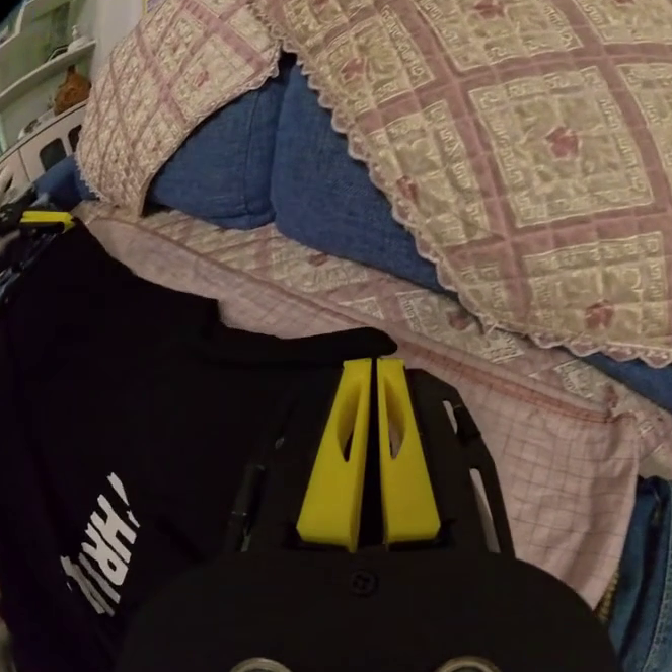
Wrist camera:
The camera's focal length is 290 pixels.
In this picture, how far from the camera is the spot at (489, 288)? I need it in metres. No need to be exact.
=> The camera is 0.28 m from the spot at (489, 288).
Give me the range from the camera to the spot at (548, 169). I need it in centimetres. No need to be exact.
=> It's 19 cm away.
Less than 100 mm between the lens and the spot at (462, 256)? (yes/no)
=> no
